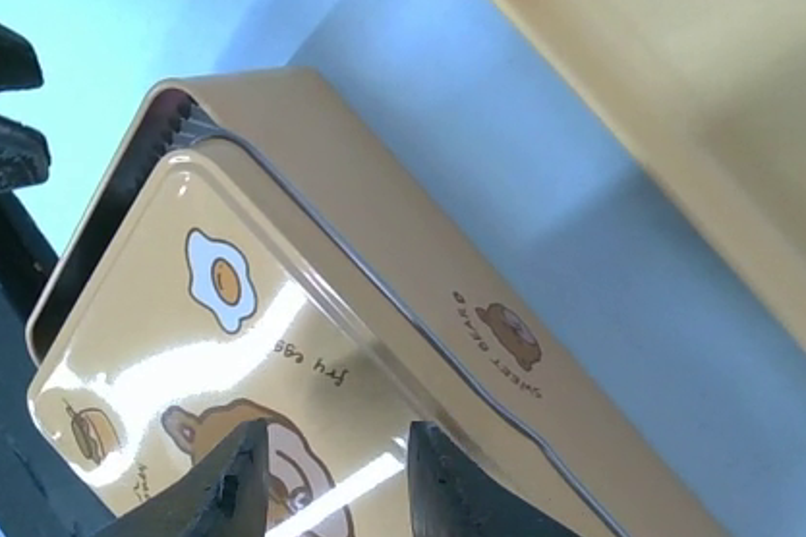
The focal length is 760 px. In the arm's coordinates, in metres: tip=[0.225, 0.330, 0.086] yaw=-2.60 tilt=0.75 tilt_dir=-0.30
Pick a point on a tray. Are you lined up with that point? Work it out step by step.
Tray: pixel (752, 29)
Spot straight below the gripper: (365, 413)
Offset right in the picture ~ 0.057 m
Offset up in the picture ~ 0.075 m
Picture right, in the arm's axes = (cos(yaw), sin(yaw)) = (cos(-2.60), sin(-2.60)) = (-0.857, -0.516)
Picture up, in the arm's axes = (-sin(yaw), cos(yaw)) = (0.516, -0.857)
Move = offset right * picture right + offset up * picture up = 0.057 * (-0.857, -0.516) + 0.075 * (0.516, -0.857) = (-0.010, -0.094) m
Goal = tip + move = (0.225, 0.330) + (-0.010, -0.094) = (0.215, 0.236) m
Length of the move = sqrt((-0.010)**2 + (-0.094)**2) = 0.095 m
Lined up (within 0.02 m)? 0.095 >= 0.02, so no
